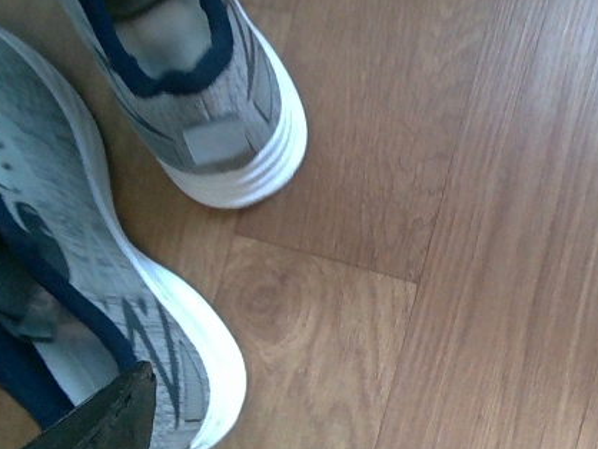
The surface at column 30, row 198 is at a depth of 23.8 cm.
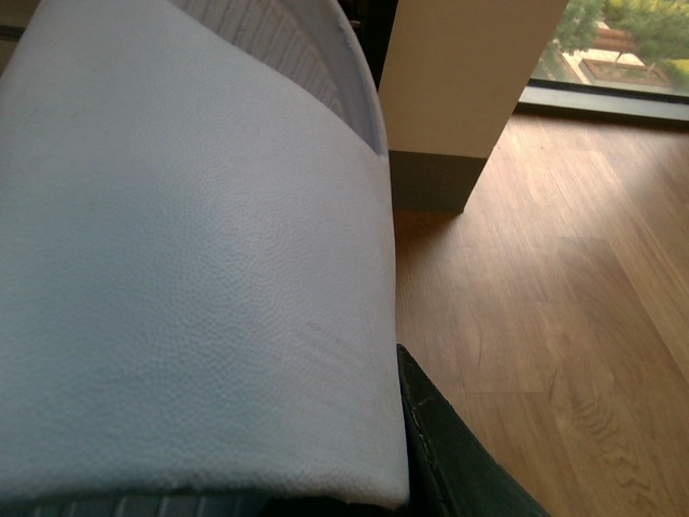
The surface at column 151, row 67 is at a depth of 6.7 cm.
